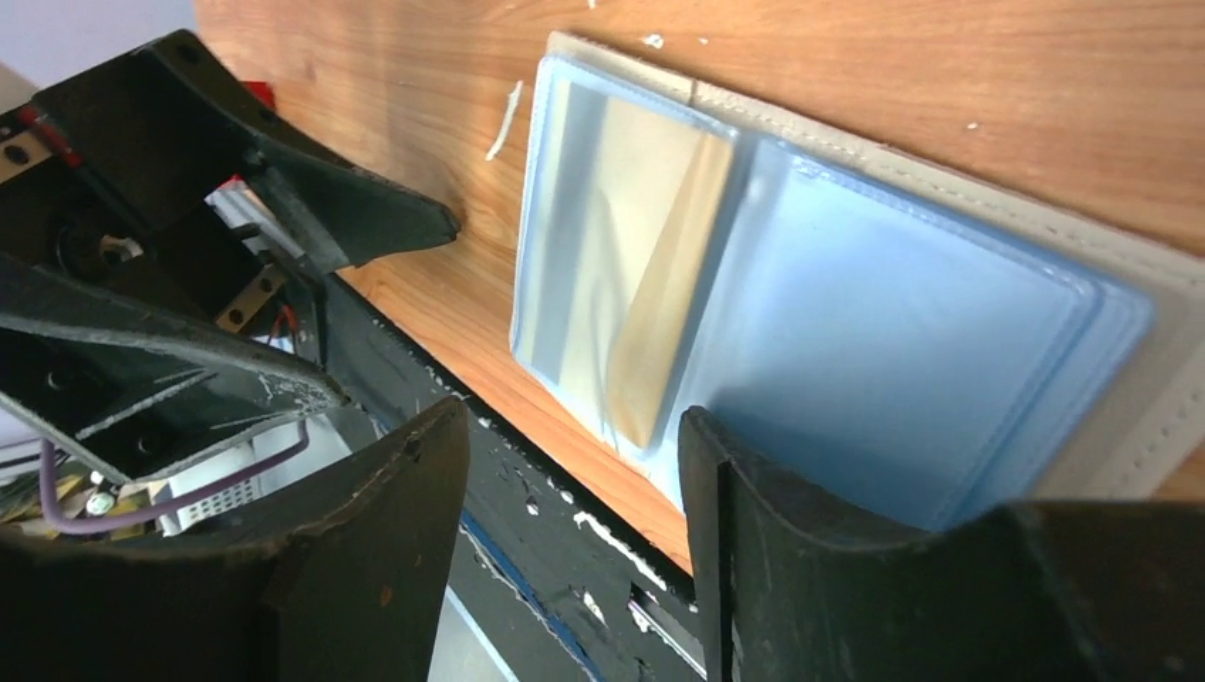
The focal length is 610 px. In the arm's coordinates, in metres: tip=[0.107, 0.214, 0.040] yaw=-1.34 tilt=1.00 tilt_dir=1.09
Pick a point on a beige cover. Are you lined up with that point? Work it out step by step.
Beige cover: at (1140, 432)
Where the gripper would land if lowered straight down: (640, 388)
Offset right in the picture ≈ 0.098 m
Offset up in the picture ≈ 0.021 m (measured parallel to the ground, though from here the point appears below the landing spot)
Picture right, in the arm's axes = (cos(yaw), sin(yaw)) = (cos(-1.34), sin(-1.34)) = (0.229, -0.973)
Picture up, in the arm's axes = (-sin(yaw), cos(yaw)) = (0.973, 0.229)
Move = offset right × picture right + offset up × picture up = 0.098 × (0.229, -0.973) + 0.021 × (0.973, 0.229) = (0.043, -0.091) m
Goal = tip + move = (0.107, 0.214) + (0.043, -0.091) = (0.150, 0.123) m
Distance to move = √(0.043² + (-0.091)²) = 0.101 m
Lined up (within 0.02 m)? 0.101 ≥ 0.02, so no
